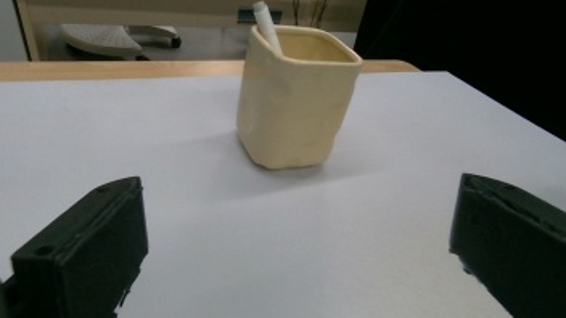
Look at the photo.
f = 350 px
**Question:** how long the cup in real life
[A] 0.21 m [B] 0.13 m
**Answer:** B

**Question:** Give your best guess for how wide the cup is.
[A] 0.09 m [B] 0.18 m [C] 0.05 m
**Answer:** A

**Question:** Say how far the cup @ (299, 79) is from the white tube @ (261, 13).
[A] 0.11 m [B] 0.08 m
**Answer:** B

